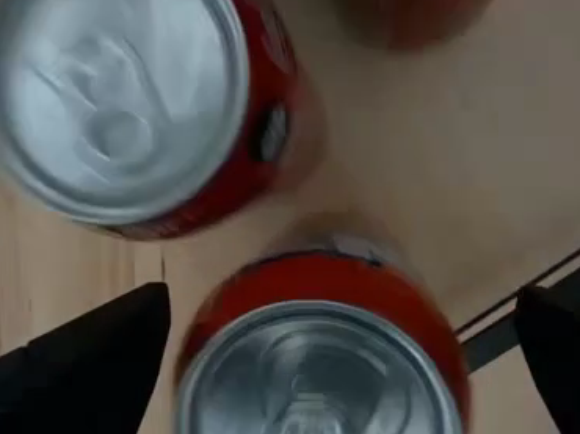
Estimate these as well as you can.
For a straight-on approach to the silver-and-red can seen at x=143, y=86, what lateral and vertical repositioning does the gripper need first?

3.7 centimeters to the left, 4.7 centimeters up

The silver-and-red can seen at x=143, y=86 is how far from the camera?

8.8 centimeters

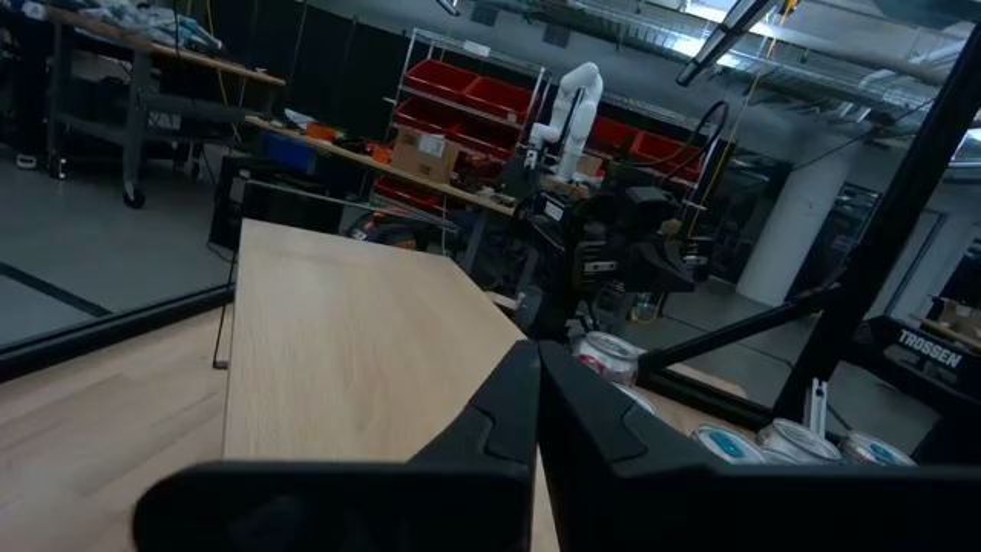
For a straight-on approach to the can seen at x=785, y=436, what lateral and vertical repositioning does the gripper need first?

24.0 centimeters to the right, 21.5 centimeters down

The can seen at x=785, y=436 is how far from the camera?

42.3 centimeters

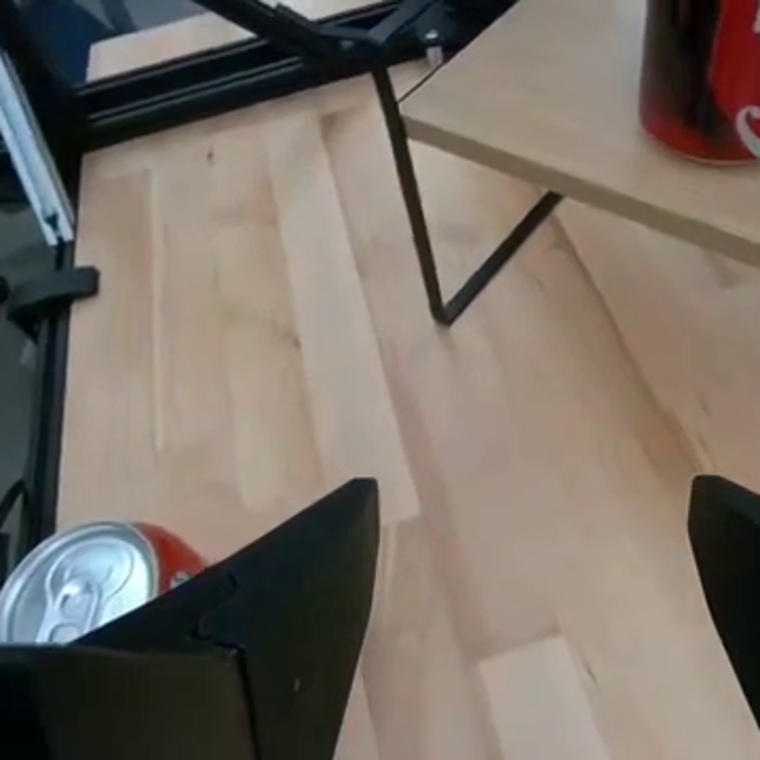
For a straight-on approach to the red cola can seen at x=739, y=53, what lateral and vertical repositioning does the gripper need first?

7.3 centimeters to the right, 7.8 centimeters up

The red cola can seen at x=739, y=53 is how far from the camera?

22.0 centimeters

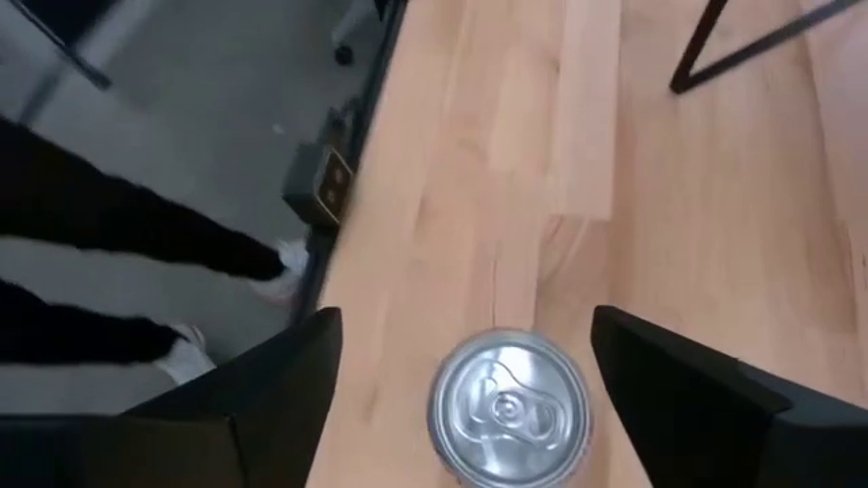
For a straight-on approach to the silver lid, what lateral and vertical repositioning does the gripper need first?

1.7 centimeters to the right, 5.2 centimeters down

The silver lid is how far from the camera?

15.7 centimeters

